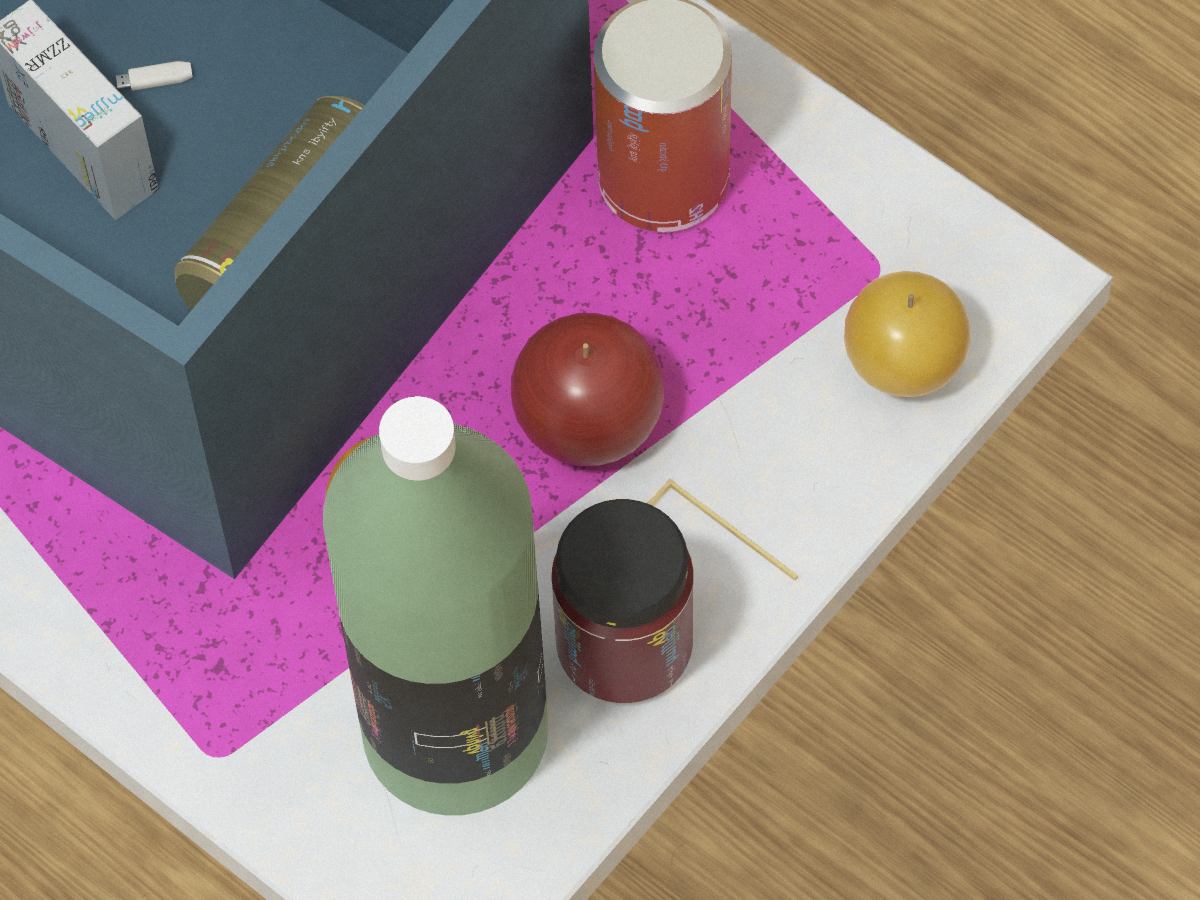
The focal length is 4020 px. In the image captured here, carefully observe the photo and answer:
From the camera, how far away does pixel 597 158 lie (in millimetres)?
2005

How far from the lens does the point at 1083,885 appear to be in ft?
9.045

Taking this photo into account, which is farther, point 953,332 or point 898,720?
point 898,720

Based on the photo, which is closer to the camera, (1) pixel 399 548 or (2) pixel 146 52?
(1) pixel 399 548

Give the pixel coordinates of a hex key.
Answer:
(722, 524)

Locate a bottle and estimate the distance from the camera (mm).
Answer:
(439, 610), 1671 mm

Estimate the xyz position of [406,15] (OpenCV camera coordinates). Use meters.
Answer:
(-0.098, -0.219, 2.028)

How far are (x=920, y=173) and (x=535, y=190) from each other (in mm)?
195

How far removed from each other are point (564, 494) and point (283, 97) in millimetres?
267

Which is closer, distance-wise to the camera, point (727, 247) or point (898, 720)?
point (727, 247)

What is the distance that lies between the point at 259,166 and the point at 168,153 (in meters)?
0.047

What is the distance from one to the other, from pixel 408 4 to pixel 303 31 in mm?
77

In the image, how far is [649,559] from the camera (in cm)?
182.5

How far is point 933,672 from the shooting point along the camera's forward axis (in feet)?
9.285

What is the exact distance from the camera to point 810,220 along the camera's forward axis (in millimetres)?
2017

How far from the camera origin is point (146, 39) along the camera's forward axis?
2068 mm

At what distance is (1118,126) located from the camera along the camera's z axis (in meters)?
3.028

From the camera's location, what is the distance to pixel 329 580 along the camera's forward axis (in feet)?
6.339

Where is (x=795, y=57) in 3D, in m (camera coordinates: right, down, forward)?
(0.149, -0.299, 3.061)
